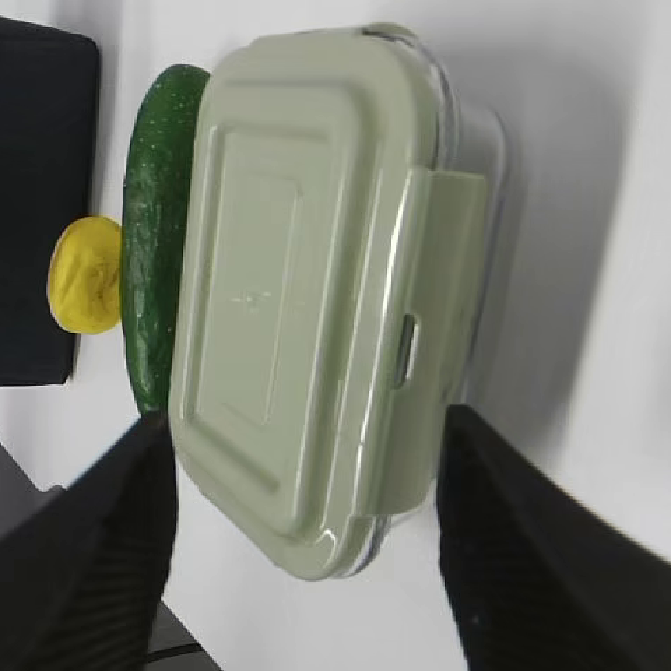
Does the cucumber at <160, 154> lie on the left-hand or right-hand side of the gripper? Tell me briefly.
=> The answer is left.
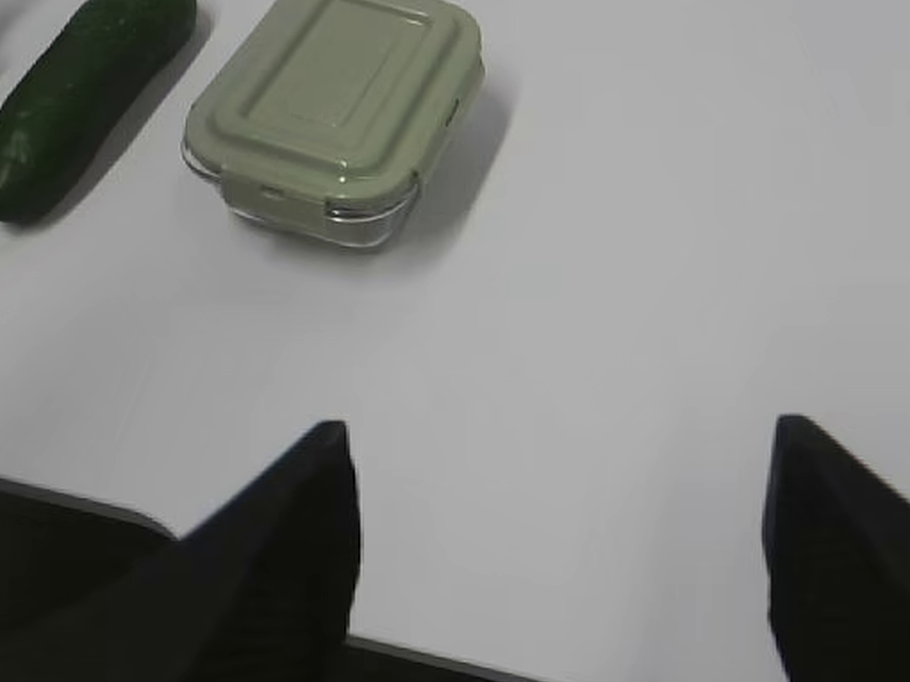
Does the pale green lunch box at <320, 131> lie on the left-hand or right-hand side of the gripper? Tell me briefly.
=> The answer is left.
